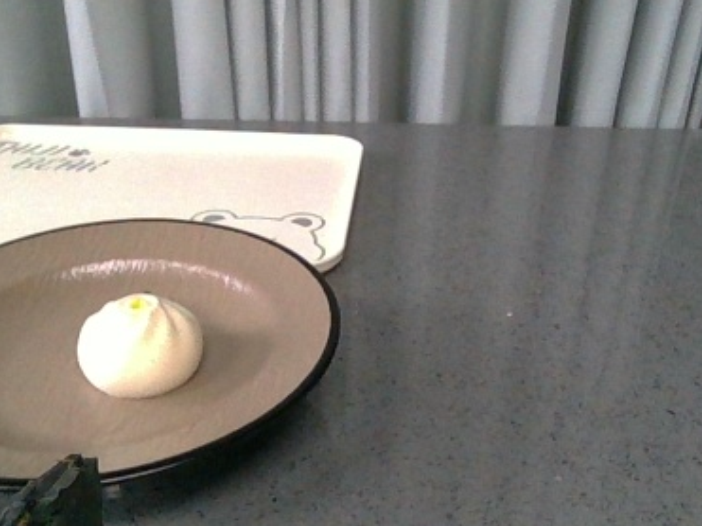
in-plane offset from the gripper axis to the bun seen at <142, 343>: left: 9.2cm, then down: 11.0cm
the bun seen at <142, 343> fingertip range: 25.0cm
